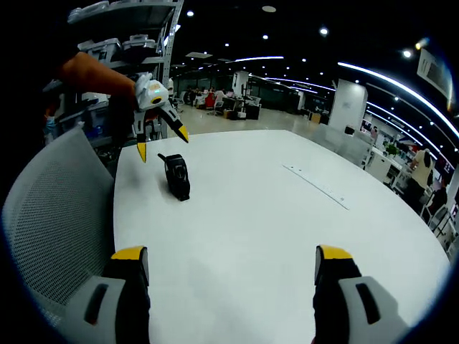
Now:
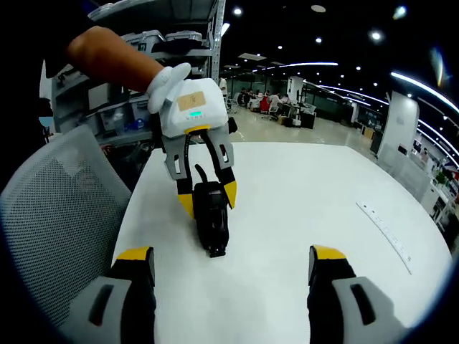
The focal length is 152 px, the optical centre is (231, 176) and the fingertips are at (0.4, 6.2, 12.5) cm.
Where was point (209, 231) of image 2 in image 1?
[177, 180]
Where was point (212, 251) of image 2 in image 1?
[180, 198]
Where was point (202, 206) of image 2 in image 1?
[171, 168]
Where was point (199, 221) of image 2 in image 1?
[169, 179]
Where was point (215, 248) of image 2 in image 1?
[182, 195]
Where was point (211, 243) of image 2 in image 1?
[179, 193]
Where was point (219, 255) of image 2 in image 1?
[185, 199]
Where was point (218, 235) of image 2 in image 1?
[183, 184]
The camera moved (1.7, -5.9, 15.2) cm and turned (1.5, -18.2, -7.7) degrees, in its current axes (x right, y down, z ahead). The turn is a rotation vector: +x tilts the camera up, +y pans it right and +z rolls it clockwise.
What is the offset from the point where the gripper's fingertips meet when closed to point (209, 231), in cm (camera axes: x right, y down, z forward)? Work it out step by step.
Same point in image 1: (177, 180)
Lens distortion: small
Without the rotation = (177, 180) rotated by (-1.5, 18.2, 7.7) degrees = (227, 180)
Shift in y = 180 - 231 = -51 px
Pixels from centre = 180 - 176 = 4 px
Depth = (focal length * move down - pixels from centre * move ahead) / shift = (152 * (-5.9) - 4 * 15.2) / (-51) = (-896.8 - 60.8) / (-51) = -957.6 / (-51) = 18.8 cm
Right of the camera ~ -2.8 cm
Down from the camera ~ 7.1 cm
Offset = (right, down, depth) - fingertips = (-2.8, 7.1, 18.8) - (0.4, 6.2, 12.5) = (-3.2, 0.9, 6.3) cm
Would the fingertips close on that exact spot? no
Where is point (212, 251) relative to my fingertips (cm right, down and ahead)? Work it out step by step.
Same point in image 1: (180, 198)
Lens distortion: too large to triangulate
Estimated depth ~ 20.2 cm
Right of the camera ~ -2.8 cm
Down from the camera ~ 10.9 cm
Offset = (right, down, depth) - fingertips = (-2.8, 10.9, 20.2) - (0.4, 6.2, 12.5) = (-3.2, 4.7, 7.7) cm
Would the fingertips close on that exact spot? no
